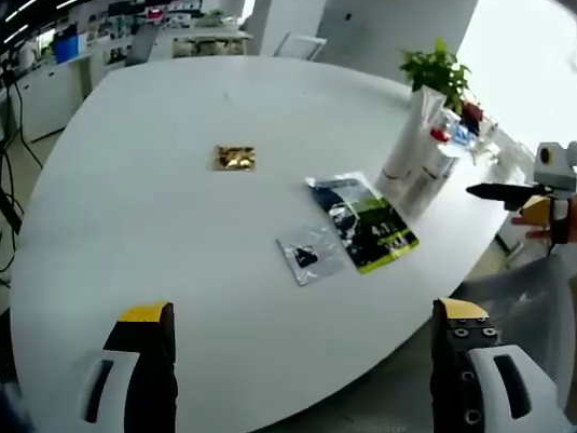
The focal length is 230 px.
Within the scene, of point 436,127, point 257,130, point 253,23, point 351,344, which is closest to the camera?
point 351,344

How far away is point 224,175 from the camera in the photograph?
31.0 cm

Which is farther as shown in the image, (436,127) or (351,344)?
(436,127)

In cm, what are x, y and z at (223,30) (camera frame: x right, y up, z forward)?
(-81.3, 222.0, 200.2)

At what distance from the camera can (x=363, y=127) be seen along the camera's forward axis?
523mm

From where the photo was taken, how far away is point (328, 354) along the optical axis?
18.2cm

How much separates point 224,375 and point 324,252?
169 millimetres

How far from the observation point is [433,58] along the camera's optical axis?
26.68 inches

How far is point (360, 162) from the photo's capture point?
0.403 meters

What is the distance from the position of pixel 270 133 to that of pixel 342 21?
3178mm

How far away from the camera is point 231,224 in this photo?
25.9cm

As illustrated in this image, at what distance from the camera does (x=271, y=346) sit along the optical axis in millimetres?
180

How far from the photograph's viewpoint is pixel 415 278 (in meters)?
0.254

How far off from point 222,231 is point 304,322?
0.430 ft

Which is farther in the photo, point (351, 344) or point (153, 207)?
point (153, 207)

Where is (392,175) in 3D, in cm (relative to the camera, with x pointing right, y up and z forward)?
(16.2, 6.3, 32.9)

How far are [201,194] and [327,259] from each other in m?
0.175

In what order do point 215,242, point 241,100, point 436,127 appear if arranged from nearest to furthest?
point 215,242 → point 436,127 → point 241,100

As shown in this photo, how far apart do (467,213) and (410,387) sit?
1.273 ft

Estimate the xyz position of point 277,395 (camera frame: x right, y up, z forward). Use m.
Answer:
(-0.011, -0.152, 0.150)

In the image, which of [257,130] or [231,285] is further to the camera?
[257,130]

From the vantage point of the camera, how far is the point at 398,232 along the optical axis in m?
0.298

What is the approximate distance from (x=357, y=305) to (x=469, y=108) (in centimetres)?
147.1
